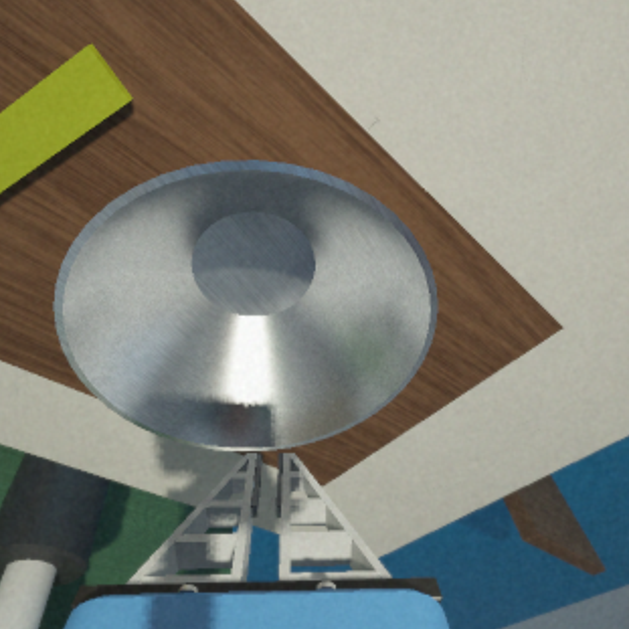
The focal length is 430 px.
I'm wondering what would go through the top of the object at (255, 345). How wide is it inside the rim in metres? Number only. 0.148
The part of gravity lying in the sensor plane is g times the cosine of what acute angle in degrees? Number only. 51
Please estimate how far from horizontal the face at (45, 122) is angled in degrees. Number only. 0
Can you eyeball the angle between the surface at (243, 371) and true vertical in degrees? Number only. 38
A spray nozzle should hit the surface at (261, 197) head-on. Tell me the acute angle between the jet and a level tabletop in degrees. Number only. 40
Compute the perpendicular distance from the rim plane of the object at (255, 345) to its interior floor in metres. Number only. 0.059
